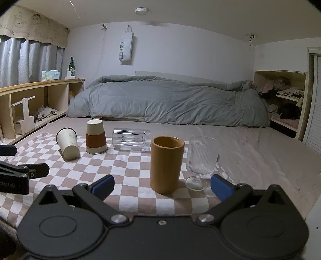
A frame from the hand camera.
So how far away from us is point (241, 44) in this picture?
1.33m.

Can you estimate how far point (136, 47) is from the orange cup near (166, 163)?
1.44m.

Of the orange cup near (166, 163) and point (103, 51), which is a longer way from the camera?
Point (103, 51).

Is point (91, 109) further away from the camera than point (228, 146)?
Yes.

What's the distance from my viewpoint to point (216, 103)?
1.26m.

